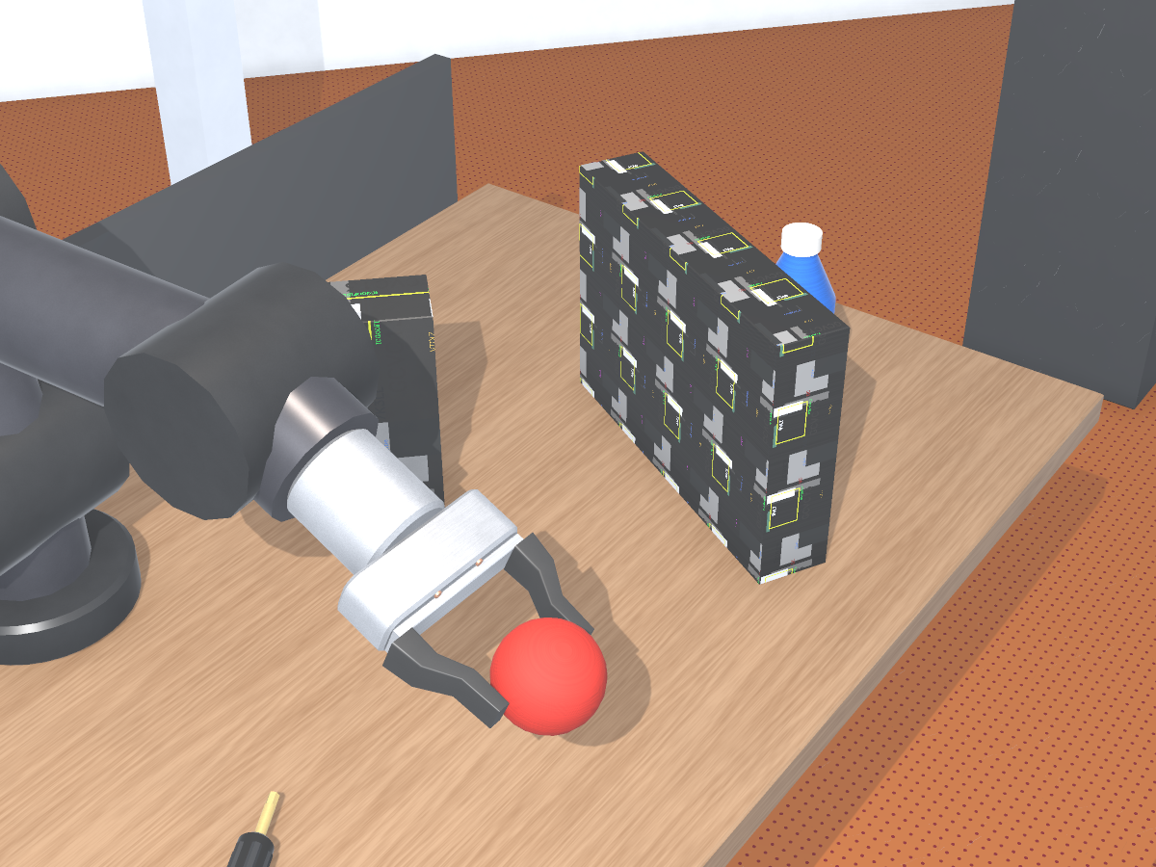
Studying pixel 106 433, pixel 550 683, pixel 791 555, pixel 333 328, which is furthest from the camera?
pixel 791 555

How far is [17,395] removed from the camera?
1.094 metres

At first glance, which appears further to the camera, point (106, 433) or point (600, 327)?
point (600, 327)

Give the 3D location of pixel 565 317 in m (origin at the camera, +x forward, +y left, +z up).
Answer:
(1.515, 0.011, 0.104)

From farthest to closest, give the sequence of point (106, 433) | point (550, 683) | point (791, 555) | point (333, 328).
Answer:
point (791, 555), point (106, 433), point (333, 328), point (550, 683)

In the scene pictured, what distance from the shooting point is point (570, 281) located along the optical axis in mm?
1566

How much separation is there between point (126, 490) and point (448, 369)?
29.2 centimetres

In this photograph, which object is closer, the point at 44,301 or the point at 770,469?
the point at 44,301

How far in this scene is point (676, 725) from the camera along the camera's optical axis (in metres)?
1.101

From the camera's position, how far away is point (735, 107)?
363.6cm

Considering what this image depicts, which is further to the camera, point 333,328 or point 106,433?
point 106,433

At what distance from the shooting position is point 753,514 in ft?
3.913

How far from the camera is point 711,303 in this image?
3.830ft

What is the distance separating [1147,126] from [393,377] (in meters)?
1.623

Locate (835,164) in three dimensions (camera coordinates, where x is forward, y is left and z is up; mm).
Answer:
(3414, -519, 542)

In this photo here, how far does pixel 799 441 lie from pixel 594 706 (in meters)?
0.307

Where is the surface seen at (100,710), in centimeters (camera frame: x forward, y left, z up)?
(111.4, 31.4, -18.2)

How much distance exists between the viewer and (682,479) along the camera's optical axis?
1288 millimetres

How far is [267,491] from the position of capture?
3.123ft

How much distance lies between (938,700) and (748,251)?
1131mm

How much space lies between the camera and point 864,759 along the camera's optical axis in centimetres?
208.7

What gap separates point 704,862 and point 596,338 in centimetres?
49.3

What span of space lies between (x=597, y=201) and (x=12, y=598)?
515 mm
